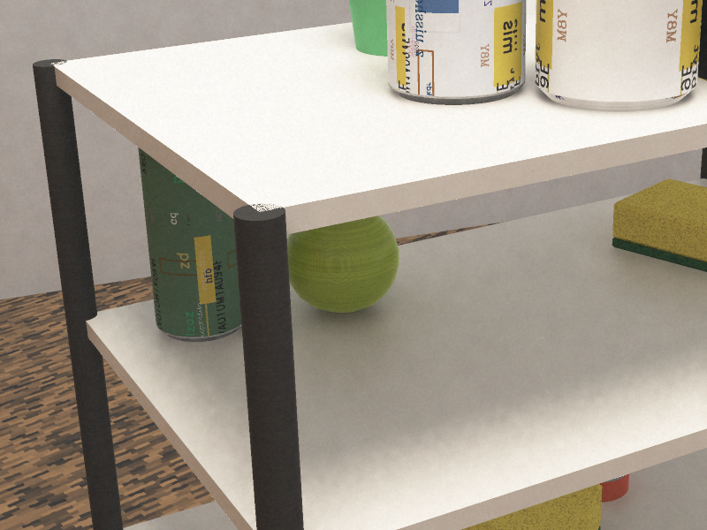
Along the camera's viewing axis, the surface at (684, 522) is 81 cm out.
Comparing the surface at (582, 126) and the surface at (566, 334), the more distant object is the surface at (566, 334).
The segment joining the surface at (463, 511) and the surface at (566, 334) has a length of 19 cm.
